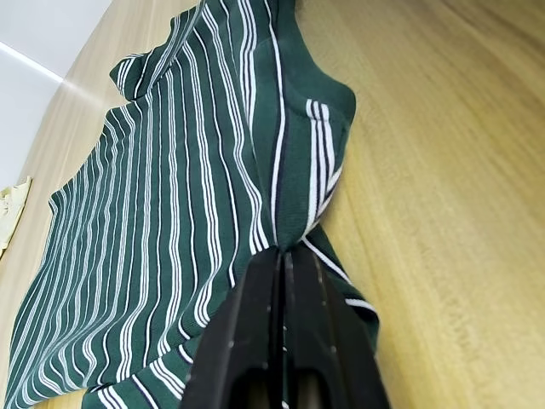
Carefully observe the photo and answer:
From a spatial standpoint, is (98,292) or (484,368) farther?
(98,292)

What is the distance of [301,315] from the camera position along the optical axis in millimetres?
62

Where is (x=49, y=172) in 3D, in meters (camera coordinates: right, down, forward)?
(-0.435, -0.094, 0.495)

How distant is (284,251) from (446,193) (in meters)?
0.061

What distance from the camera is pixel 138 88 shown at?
298 millimetres

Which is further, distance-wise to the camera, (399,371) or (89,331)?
(89,331)

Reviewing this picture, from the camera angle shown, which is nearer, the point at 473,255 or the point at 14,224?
the point at 473,255

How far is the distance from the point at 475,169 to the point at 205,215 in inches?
5.26

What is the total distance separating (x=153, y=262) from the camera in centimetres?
18.2

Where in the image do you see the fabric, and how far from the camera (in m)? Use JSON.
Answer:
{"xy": [214, 170], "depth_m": 0.168}

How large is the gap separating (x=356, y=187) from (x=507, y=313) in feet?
0.213

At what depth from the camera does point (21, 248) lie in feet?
1.485

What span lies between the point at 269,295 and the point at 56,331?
0.946 ft

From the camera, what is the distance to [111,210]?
0.270 metres

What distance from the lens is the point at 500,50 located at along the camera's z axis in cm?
9.4

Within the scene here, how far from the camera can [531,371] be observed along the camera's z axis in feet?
0.221

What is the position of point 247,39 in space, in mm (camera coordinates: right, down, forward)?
(-20, -124, 177)

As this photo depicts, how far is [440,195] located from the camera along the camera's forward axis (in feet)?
0.307
